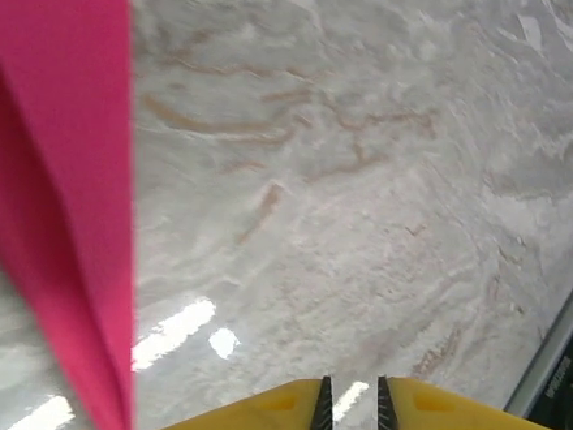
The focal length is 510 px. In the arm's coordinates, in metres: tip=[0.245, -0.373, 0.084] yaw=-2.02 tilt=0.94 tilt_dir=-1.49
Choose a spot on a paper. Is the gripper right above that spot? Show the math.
Paper: at (48, 147)
Where the gripper would land: (158, 338)
Offset right in the picture ~ -0.028 m
Offset up in the picture ~ 0.050 m
Picture right, in the arm's axes = (cos(yaw), sin(yaw)) = (cos(-2.02), sin(-2.02)) = (-0.434, -0.901)
Picture up, in the arm's axes = (-sin(yaw), cos(yaw)) = (0.901, -0.434)
Move = offset right * picture right + offset up * picture up = -0.028 * (-0.434, -0.901) + 0.050 * (0.901, -0.434) = (0.057, 0.004) m
New position = tip + move = (0.245, -0.373) + (0.057, 0.004) = (0.302, -0.369) m
Distance to move = sqrt(0.057**2 + 0.004**2) = 0.057 m
Lined up (within 0.02 m)? 0.057 >= 0.02, so no
